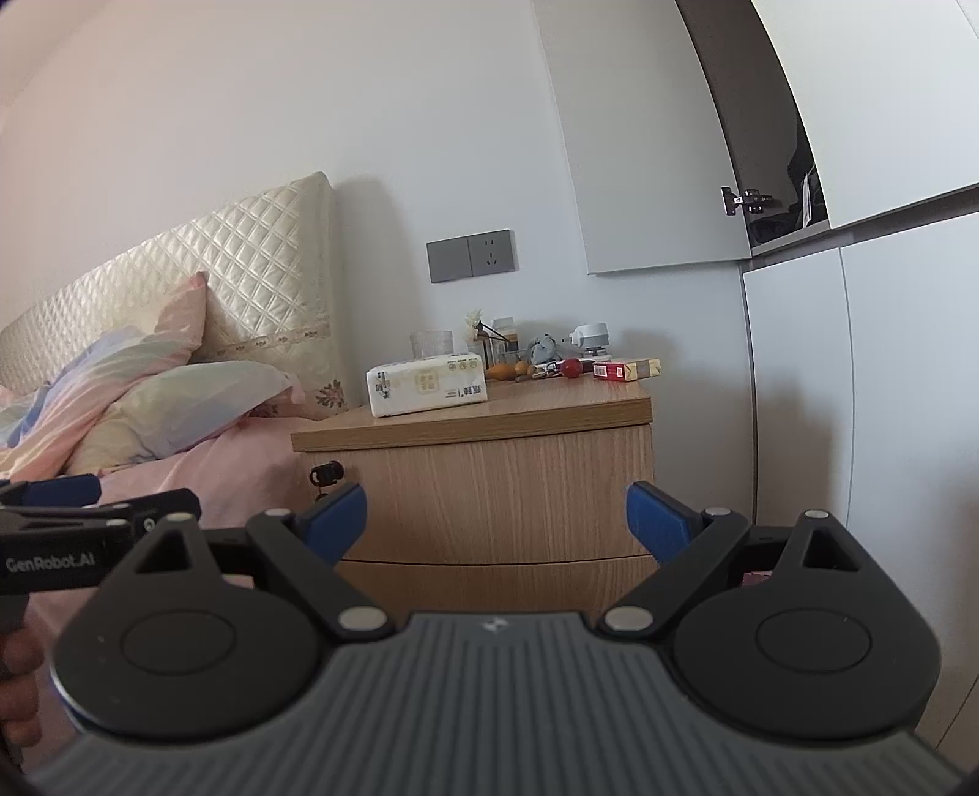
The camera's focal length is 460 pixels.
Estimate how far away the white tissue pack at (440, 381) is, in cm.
53.9
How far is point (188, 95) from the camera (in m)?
0.929
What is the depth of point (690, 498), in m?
0.909
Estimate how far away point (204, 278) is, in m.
0.829
